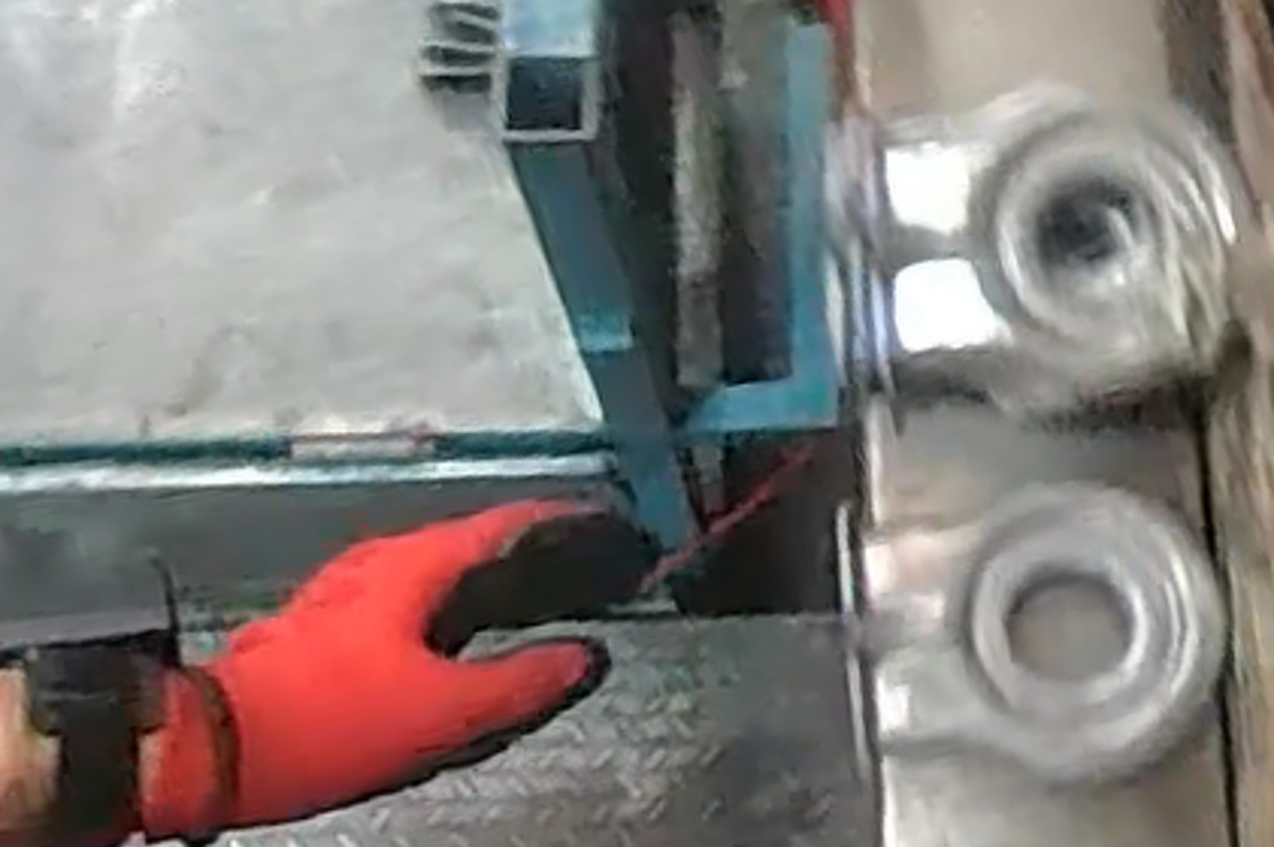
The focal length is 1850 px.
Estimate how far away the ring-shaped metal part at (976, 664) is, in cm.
61.2
